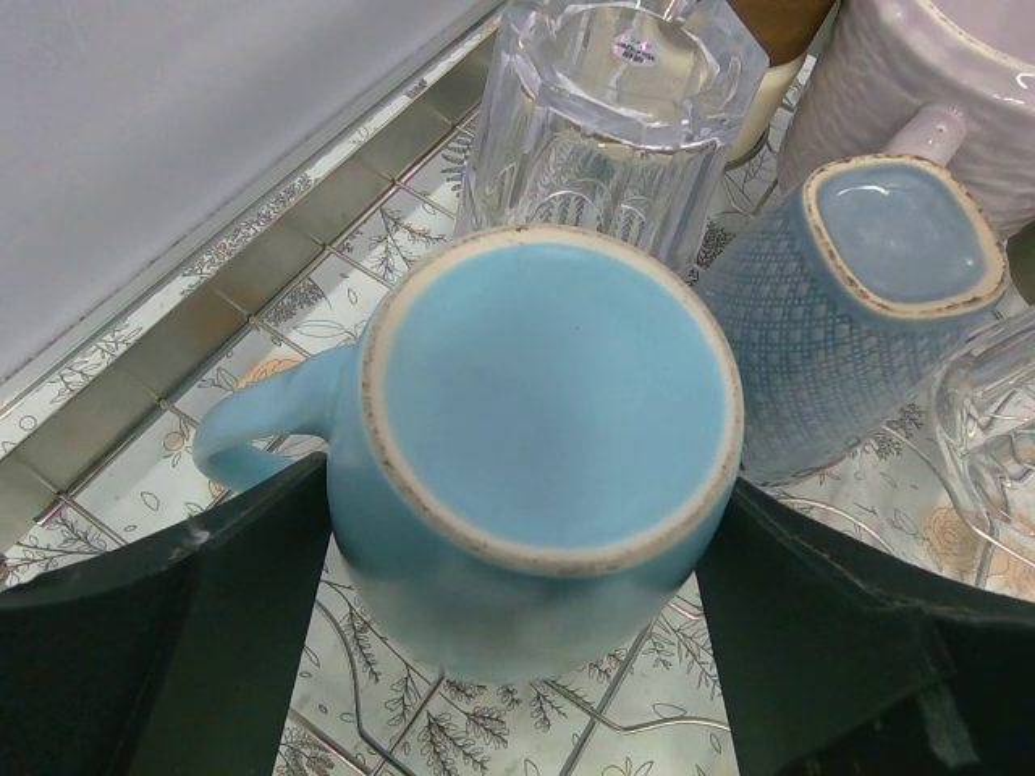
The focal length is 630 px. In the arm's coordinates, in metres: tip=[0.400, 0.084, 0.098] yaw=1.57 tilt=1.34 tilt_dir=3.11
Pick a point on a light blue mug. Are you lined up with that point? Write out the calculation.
Light blue mug: at (529, 419)
Where the gripper would land, going straight down: (505, 474)
Error right in the picture ≈ -0.003 m
Error up in the picture ≈ -0.013 m (measured in the arm's xy plane; from this camera angle, the point appears above the landing spot)
Picture right, in the arm's axes = (cos(yaw), sin(yaw)) = (cos(1.57), sin(1.57)) = (0.001, 1.000)
Picture up, in the arm's axes = (-sin(yaw), cos(yaw)) = (-1.000, 0.001)
Move = error right × picture right + error up × picture up = -0.003 × (0.001, 1.000) + (-0.013) × (-1.000, 0.001) = (0.013, -0.003) m
Goal = tip + move = (0.400, 0.084) + (0.013, -0.003) = (0.413, 0.081) m
Distance to move = √(0.013² + (-0.003)²) = 0.013 m
Lined up (within 0.02 m)? 0.013 < 0.02, so yes
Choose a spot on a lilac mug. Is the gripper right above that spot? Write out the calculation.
Lilac mug: at (929, 80)
Where the gripper would land, going straight down: (505, 474)
Error right in the picture ≈ 0.115 m
Error up in the picture ≈ 0.107 m
Picture right, in the arm's axes = (cos(yaw), sin(yaw)) = (cos(1.57), sin(1.57)) = (0.001, 1.000)
Picture up, in the arm's axes = (-sin(yaw), cos(yaw)) = (-1.000, 0.001)
Move = error right × picture right + error up × picture up = 0.115 × (0.001, 1.000) + 0.107 × (-1.000, 0.001) = (-0.107, 0.115) m
Goal = tip + move = (0.400, 0.084) + (-0.107, 0.115) = (0.293, 0.199) m
Distance to move = √((-0.107)² + 0.115²) = 0.157 m
Lined up (within 0.02 m)? 0.157 ≥ 0.02, so no
